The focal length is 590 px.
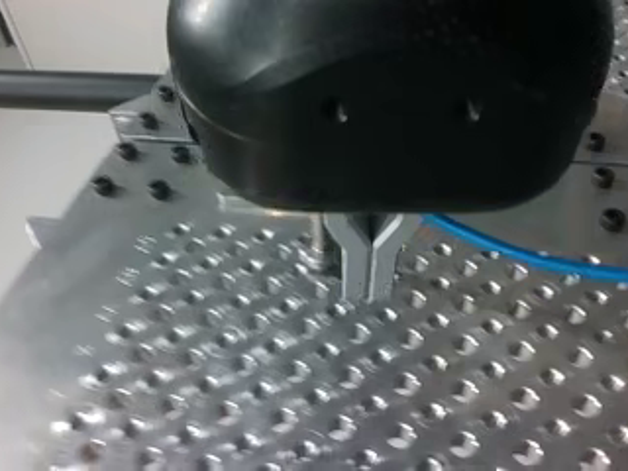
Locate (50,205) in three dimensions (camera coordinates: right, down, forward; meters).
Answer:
(-0.609, -0.070, 1.394)

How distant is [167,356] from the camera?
22.6 centimetres

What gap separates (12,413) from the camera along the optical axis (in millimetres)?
213

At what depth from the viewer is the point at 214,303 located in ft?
0.80

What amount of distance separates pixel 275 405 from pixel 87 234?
5.31 inches

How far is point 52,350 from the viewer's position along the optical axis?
0.766 ft

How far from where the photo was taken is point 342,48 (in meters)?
0.07

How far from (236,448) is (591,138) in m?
0.23

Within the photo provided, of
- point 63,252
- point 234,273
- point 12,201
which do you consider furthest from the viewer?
point 12,201

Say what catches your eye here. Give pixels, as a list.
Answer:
- cable (575, 269)

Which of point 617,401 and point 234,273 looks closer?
point 617,401

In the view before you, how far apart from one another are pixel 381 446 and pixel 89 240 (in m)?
0.17

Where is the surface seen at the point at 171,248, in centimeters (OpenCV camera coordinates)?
(-6.4, 0.6, 27.1)

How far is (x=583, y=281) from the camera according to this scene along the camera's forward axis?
23.8cm

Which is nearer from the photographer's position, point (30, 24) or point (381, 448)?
point (381, 448)

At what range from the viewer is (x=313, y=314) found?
235 mm

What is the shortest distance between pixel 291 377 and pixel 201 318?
0.05 metres

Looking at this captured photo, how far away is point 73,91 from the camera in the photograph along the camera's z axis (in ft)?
1.48
